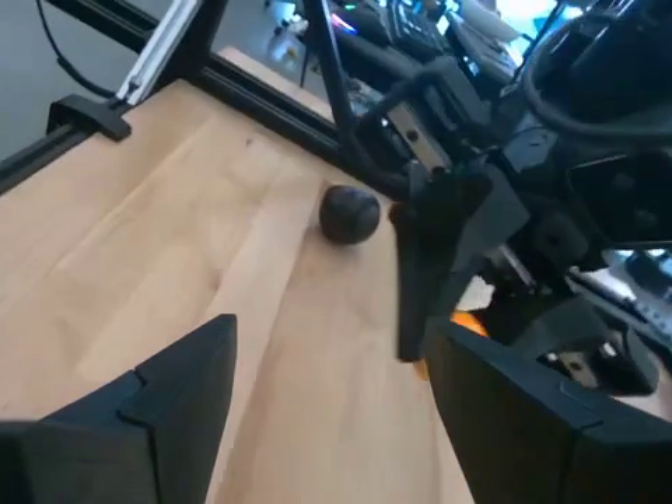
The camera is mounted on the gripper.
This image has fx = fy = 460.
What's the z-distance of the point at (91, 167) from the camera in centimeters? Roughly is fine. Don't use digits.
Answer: Thirty-four centimetres.
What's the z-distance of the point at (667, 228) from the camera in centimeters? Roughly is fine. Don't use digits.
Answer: Nineteen centimetres.
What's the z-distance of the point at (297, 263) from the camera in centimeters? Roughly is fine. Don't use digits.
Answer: Thirty-nine centimetres.
